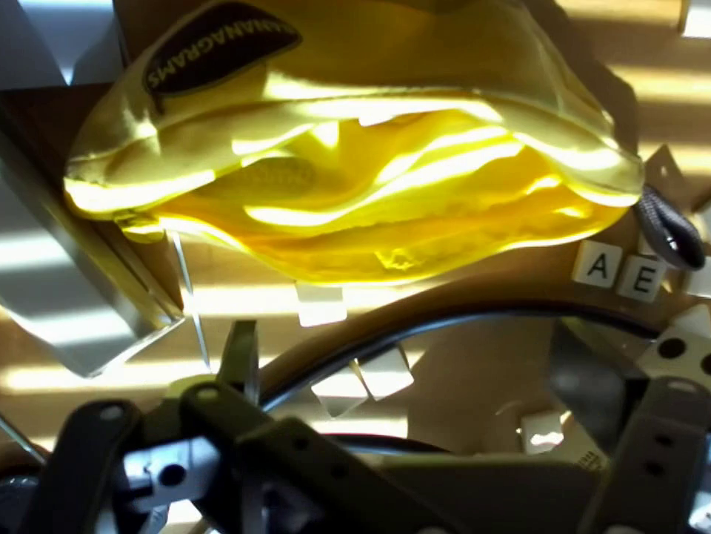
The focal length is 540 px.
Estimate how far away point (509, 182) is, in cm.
21.9
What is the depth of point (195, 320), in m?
0.212
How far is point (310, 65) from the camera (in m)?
0.153
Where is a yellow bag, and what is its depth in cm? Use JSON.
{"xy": [369, 138], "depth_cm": 20.0}
